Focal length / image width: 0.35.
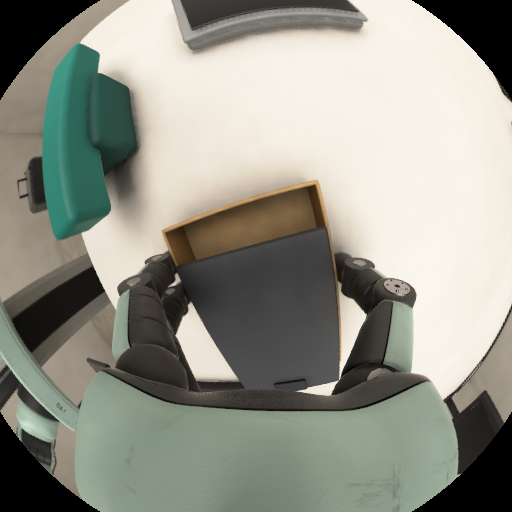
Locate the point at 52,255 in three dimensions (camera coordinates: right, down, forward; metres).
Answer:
(-2.194, -0.005, 1.044)

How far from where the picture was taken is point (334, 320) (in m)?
0.131

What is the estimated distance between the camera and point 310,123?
0.118 meters

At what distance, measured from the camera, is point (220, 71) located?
104mm

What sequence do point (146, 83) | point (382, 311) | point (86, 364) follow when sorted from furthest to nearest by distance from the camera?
point (86, 364)
point (146, 83)
point (382, 311)

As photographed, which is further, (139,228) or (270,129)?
(139,228)

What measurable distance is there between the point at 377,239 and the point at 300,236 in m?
0.094

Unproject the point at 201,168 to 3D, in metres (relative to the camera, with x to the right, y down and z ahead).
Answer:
(-0.048, -0.076, 0.140)

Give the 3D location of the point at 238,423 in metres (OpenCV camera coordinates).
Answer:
(-0.003, 0.026, 0.019)

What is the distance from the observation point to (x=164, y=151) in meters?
0.136

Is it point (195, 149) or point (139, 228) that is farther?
point (139, 228)

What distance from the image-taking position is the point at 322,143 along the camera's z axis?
0.123 m

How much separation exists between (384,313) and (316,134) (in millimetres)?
140

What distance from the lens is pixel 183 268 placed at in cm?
12.8

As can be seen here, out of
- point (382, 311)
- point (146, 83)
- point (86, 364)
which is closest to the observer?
point (382, 311)

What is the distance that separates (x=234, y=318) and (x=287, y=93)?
0.198 m

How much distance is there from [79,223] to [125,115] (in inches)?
4.73

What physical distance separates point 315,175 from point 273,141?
1.76 inches

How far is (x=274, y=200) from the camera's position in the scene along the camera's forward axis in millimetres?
142

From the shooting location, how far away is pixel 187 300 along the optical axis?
0.143 metres

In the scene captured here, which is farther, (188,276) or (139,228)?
(139,228)

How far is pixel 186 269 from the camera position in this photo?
0.128 meters

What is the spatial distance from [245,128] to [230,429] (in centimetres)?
17.1
